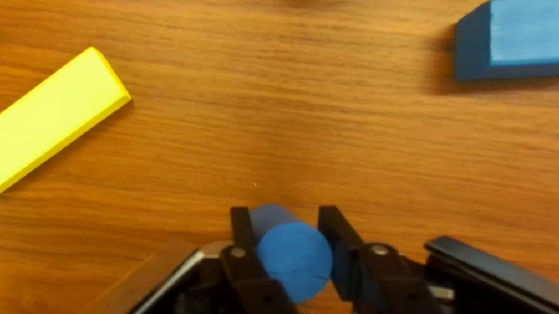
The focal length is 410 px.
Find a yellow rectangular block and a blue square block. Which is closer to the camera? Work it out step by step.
Yellow rectangular block: at (81, 93), depth ≈ 20.8 cm
Blue square block: at (515, 34), depth ≈ 17.5 cm
Compare the depths: 17.5 < 20.8
Answer: blue square block
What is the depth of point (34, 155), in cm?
21.2
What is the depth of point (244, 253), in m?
0.127
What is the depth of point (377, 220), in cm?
21.7
